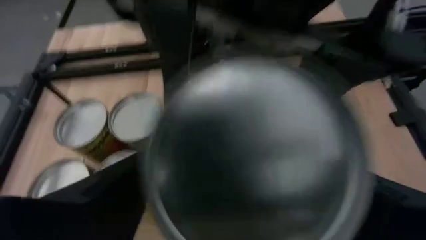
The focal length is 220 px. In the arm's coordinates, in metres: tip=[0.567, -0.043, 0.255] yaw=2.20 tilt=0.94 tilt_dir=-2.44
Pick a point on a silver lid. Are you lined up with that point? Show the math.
Silver lid: pixel (256, 146)
Where the gripper would land if lowered straight down: (234, 160)
Error right in the picture ≈ 0.008 m
Error up in the picture ≈ -0.011 m (measured in the arm's xy plane; from this camera angle, the point appears above the landing spot)
Picture right, in the arm's axes = (cos(yaw), sin(yaw)) = (cos(2.20), sin(2.20)) = (-0.589, 0.808)
Picture up, in the arm's axes = (-sin(yaw), cos(yaw)) = (-0.808, -0.589)
Move = error right * picture right + error up * picture up = 0.008 * (-0.589, 0.808) + (-0.011) * (-0.808, -0.589) = (0.004, 0.013) m
Target = tip + move = (0.567, -0.043) + (0.004, 0.013) = (0.571, -0.030) m
Length of the move = sqrt(0.004^2 + 0.013^2) = 0.014 m
Lined up (within 0.02 m)? 0.014 < 0.02, so yes
